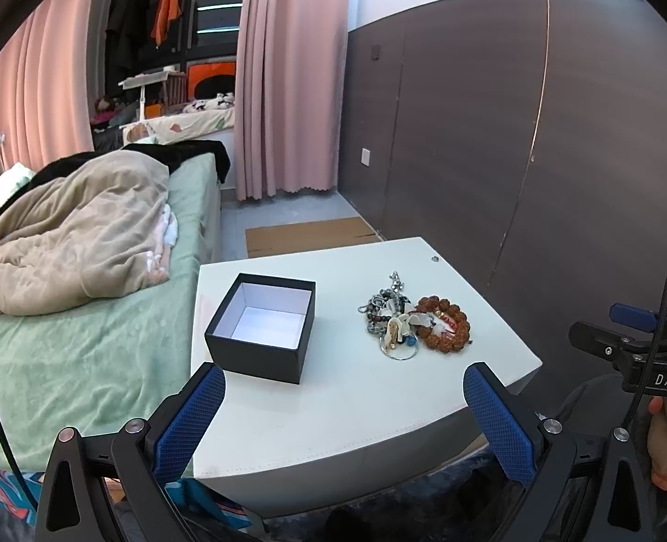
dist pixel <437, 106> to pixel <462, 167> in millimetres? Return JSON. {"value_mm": 271}
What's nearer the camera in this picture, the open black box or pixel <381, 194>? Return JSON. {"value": "open black box"}
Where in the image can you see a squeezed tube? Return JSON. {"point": null}
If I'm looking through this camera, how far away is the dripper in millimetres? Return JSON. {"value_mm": null}
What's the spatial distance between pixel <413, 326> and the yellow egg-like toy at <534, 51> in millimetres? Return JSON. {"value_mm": null}
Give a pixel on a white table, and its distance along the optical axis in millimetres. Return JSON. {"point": [340, 403], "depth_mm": 280}
